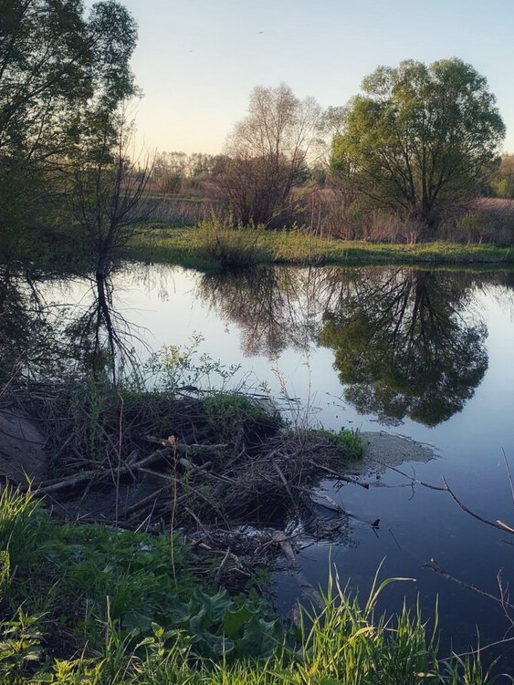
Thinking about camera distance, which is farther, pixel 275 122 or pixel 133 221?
pixel 275 122

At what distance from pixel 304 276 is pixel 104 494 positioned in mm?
20962

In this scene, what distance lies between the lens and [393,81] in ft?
127

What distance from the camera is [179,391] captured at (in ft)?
28.9

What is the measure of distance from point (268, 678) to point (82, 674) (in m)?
0.82

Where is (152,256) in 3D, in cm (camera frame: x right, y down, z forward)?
(-451, -376, 2942)

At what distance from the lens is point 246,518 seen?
655 centimetres

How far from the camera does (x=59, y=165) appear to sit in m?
21.9

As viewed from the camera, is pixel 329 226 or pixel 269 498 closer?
pixel 269 498

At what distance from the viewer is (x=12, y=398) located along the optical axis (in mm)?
7959

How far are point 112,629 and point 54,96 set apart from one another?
21043 mm

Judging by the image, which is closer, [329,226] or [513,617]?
[513,617]

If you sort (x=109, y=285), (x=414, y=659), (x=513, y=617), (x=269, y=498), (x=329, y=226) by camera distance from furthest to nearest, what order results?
1. (x=329, y=226)
2. (x=109, y=285)
3. (x=269, y=498)
4. (x=513, y=617)
5. (x=414, y=659)

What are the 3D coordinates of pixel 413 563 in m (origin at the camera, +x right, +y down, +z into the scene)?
(1.34, 1.88, 5.74)

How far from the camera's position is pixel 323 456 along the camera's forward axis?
7.72 metres

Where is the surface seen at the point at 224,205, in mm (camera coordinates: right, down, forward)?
(-1740, -7426, 36093)

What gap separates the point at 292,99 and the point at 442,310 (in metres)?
26.2

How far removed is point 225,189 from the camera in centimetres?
3560

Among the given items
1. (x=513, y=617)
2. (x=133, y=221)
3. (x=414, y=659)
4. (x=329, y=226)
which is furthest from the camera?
(x=329, y=226)

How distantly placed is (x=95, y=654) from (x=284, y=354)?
10807mm

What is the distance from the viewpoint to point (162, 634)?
3.46 m

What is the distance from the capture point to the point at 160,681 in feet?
10.0

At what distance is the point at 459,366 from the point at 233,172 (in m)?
24.2
